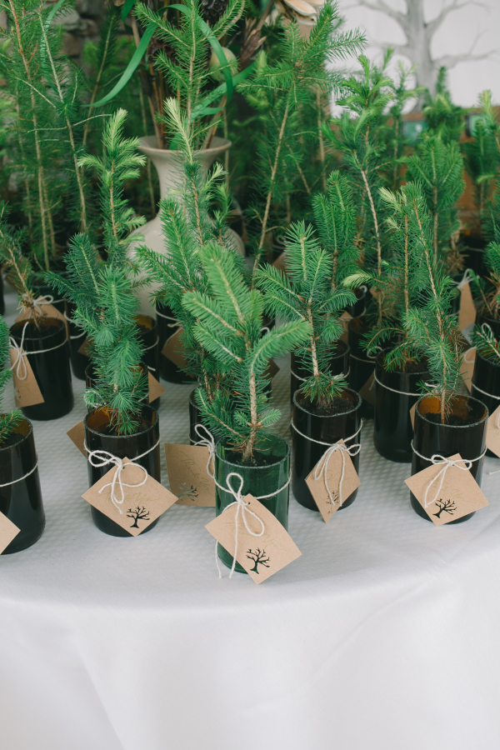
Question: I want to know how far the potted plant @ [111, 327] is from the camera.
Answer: It's about 93.4 centimeters away.

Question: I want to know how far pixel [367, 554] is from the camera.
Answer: It's about 94.3 centimeters away.

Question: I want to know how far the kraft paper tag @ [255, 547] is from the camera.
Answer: It's about 90.9 centimeters away.

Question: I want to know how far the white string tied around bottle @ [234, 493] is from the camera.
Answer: It's about 90.4 centimeters away.

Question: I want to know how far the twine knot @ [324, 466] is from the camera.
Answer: It's about 98.3 centimeters away.

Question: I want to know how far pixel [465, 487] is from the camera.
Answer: It's about 97.7 centimeters away.

